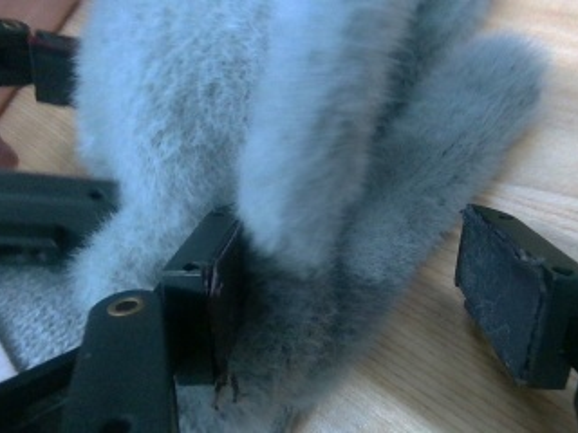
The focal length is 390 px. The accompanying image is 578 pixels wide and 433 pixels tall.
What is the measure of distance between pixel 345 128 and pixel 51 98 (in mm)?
115

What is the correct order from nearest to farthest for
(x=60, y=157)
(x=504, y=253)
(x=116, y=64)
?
1. (x=504, y=253)
2. (x=116, y=64)
3. (x=60, y=157)

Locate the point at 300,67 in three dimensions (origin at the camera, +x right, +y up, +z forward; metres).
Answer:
(0.002, 0.030, 0.079)

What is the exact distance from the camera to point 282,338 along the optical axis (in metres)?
0.084

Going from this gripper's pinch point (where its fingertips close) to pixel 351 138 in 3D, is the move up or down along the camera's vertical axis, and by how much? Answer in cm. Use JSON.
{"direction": "up", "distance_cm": 2.3}

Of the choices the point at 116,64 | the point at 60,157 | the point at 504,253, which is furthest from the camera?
the point at 60,157

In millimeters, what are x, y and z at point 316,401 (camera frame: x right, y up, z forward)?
(7, -47, 100)

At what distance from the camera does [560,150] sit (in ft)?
0.346

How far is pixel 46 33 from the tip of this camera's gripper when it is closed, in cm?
12.2

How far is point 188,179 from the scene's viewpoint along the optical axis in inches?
3.57

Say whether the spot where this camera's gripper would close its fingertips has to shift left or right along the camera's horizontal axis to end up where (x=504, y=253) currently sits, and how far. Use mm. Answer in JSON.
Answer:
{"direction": "right", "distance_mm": 24}

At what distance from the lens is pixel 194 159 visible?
9.0cm

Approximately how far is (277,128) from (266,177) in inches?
0.41

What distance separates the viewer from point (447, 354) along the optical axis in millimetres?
102

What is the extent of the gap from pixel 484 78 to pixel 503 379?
2.94 inches

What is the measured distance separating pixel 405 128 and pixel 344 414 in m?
0.078

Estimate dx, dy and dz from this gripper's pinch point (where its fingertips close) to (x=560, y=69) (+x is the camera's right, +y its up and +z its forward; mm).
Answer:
(65, 51, 1)

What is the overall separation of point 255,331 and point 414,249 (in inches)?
1.60

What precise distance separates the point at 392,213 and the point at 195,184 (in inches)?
1.78

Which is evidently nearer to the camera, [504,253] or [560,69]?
[504,253]

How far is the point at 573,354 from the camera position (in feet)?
0.205

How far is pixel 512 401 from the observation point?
93mm

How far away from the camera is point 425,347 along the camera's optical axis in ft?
0.344

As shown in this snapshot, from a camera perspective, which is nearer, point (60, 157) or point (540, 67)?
point (540, 67)

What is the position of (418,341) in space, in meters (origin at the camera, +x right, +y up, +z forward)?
(0.036, -0.035, 0.106)

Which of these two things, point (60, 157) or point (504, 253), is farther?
point (60, 157)

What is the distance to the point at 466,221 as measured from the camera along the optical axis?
3.40 inches
